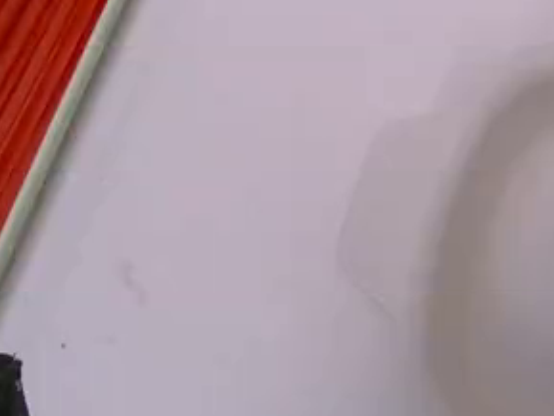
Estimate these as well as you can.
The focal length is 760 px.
(1) Need depth of pixel column 539, row 278 from the camera.
Solution: It's about 25.4 cm away.
(2) Need to know how much deeper pixel column 257, row 338 is than pixel column 403, row 188.
Solution: Close to 4.6 cm.
(3) Looking at this photo, what's the depth of pixel column 142, row 280?
Solution: Approximately 29.5 cm.
(4) Tell me the distance from the viewpoint to pixel column 188, row 92.
Solution: About 30.8 cm.
(5) Give me the depth of pixel column 100, row 307.
Solution: Close to 29.7 cm.
